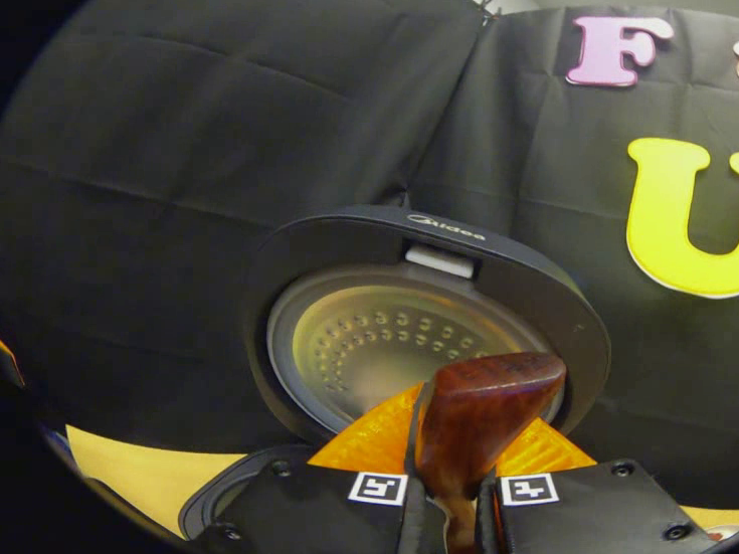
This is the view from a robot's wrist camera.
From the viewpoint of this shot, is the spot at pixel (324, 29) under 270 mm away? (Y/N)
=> N
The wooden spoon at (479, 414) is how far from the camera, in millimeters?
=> 60 mm, roughly.
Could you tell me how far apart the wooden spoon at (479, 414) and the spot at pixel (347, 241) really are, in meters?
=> Just about 0.091 m.
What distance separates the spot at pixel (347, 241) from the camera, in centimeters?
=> I'd estimate 13.0 cm.
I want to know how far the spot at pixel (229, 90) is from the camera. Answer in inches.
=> 21.9 in from the camera.
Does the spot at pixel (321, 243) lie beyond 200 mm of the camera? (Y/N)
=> N
